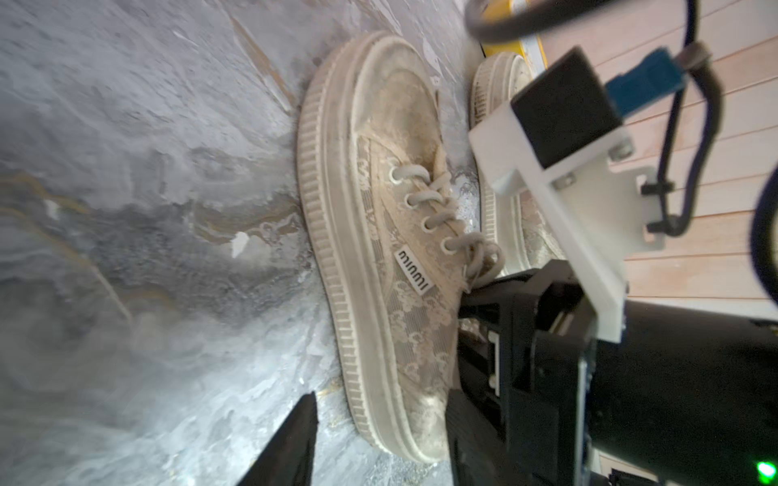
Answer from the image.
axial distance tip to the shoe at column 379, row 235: 6.5 cm.
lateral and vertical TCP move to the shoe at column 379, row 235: Left by 0.1 cm, up by 3.0 cm.
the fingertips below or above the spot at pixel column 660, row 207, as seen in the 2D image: Below.
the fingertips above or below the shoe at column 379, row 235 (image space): Below.
